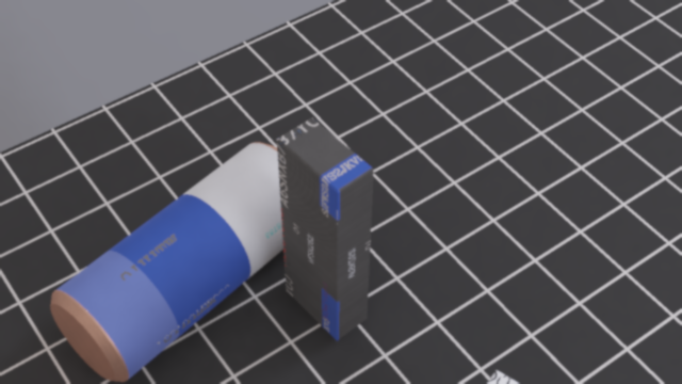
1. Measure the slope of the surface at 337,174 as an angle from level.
About 0 deg.
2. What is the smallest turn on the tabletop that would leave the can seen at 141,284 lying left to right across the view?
About 48 deg.
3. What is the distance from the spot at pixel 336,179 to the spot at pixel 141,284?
About 109 mm.
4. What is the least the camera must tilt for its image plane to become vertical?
About 50 deg.
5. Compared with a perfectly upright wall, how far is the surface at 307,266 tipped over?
About 0 deg.
